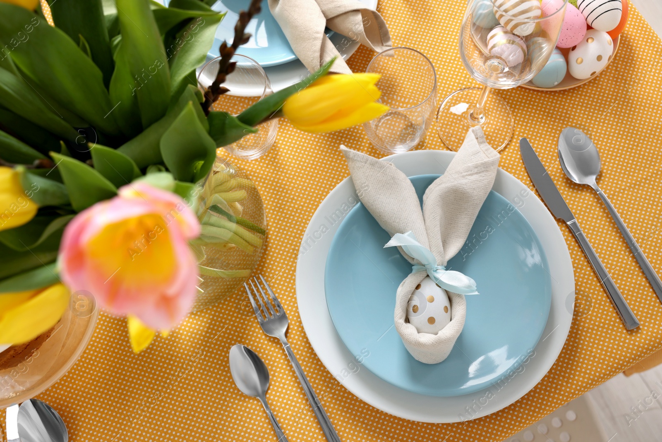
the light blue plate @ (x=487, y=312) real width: 8 inches
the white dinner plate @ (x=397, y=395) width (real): 10 inches
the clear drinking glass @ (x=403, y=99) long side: 4 inches
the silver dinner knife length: 8 inches
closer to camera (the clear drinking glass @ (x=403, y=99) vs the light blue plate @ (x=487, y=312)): the light blue plate
